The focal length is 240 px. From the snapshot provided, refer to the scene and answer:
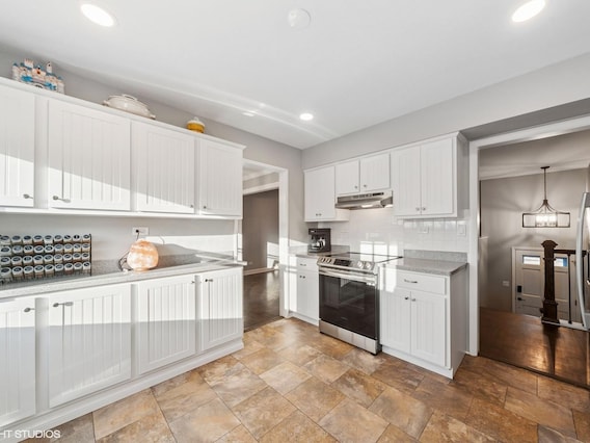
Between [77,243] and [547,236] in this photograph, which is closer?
[77,243]

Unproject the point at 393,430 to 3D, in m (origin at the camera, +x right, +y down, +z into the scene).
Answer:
(0.66, 1.38, 1.57)

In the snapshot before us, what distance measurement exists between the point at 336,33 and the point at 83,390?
3057 mm

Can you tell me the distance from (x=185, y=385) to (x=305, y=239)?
7.96 feet

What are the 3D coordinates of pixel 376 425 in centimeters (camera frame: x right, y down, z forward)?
(56, 139, 161)

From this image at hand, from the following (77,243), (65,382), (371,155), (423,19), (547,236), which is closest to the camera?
(423,19)

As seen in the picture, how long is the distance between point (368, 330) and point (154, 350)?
80.4 inches

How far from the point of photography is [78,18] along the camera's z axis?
62.5 inches

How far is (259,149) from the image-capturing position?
11.2 feet

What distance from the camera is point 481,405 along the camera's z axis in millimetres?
1755

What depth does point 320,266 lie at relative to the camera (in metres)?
3.10

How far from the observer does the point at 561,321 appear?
122 inches

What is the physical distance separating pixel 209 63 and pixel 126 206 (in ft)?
4.44

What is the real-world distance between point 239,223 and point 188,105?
1430mm

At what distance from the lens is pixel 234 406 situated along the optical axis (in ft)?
6.07

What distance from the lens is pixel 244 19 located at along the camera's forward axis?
5.06ft

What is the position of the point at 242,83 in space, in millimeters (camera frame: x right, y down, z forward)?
(-466, -1254, 2226)

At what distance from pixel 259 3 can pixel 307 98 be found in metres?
1.09

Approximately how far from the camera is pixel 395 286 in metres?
2.42

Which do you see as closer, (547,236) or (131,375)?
(131,375)

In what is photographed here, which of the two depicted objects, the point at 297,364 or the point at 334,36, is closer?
the point at 334,36

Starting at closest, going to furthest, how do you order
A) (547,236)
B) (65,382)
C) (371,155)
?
(65,382) < (371,155) < (547,236)

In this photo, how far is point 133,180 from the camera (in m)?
2.16
